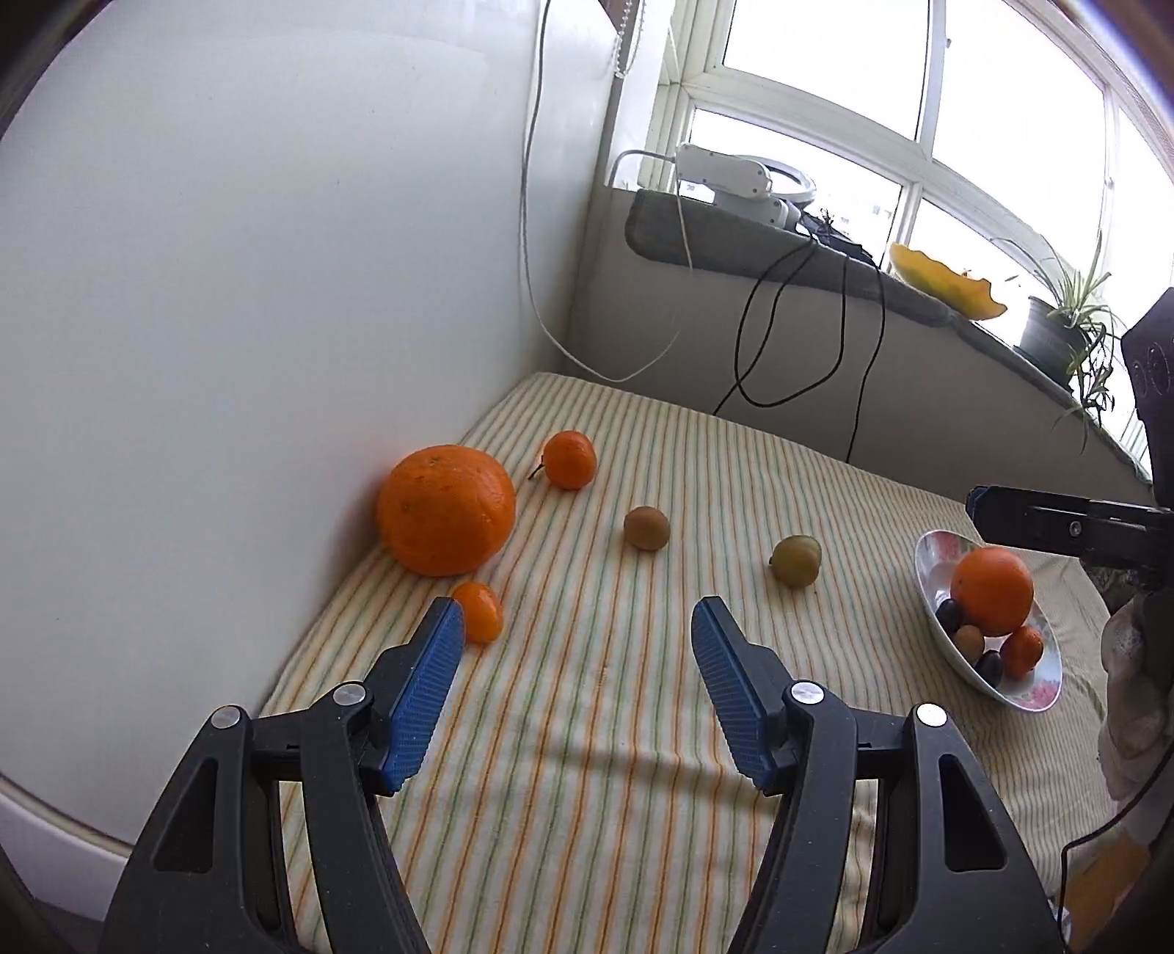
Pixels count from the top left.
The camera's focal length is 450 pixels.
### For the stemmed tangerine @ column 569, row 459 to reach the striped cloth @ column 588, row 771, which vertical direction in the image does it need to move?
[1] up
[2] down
[2]

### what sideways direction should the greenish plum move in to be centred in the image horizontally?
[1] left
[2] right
[1]

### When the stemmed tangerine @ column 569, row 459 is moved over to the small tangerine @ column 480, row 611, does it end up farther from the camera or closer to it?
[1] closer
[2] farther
[1]

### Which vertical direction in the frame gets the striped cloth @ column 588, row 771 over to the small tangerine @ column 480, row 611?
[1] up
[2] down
[1]

